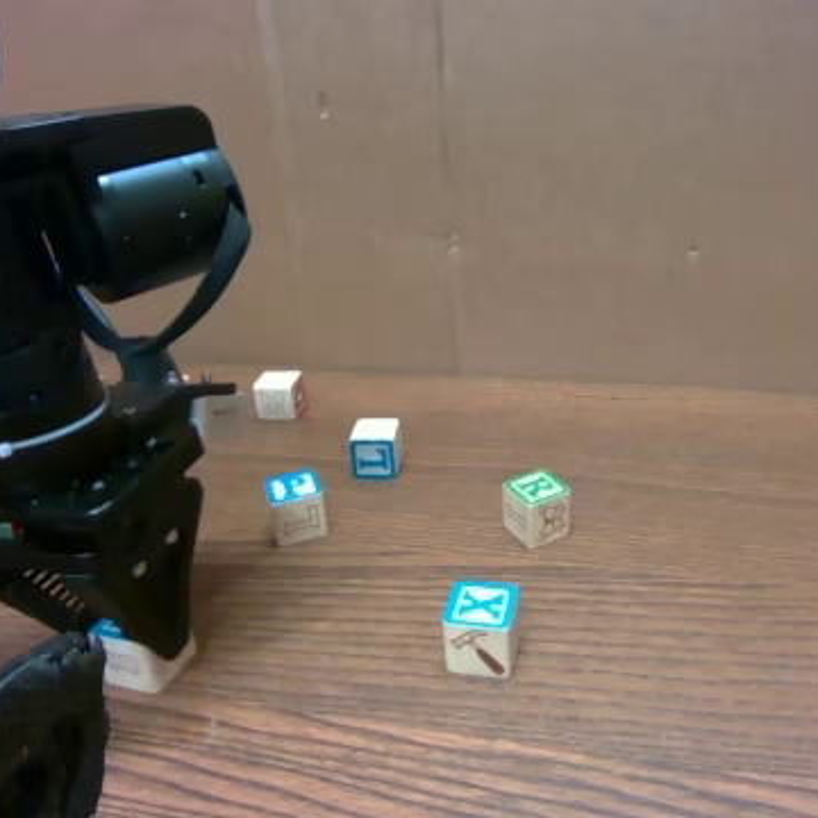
Operator: Consider the cream cube at (535, 491). Is the blue X-faced cube at (378, 430) to its right or its left in the image? Answer in JSON.
Robot: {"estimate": "left"}
Operator: Would the fingertips overshoot the blue X-faced cube at (378, 430) if the gripper advanced 7 inches? Answer in JSON.
Robot: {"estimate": false}
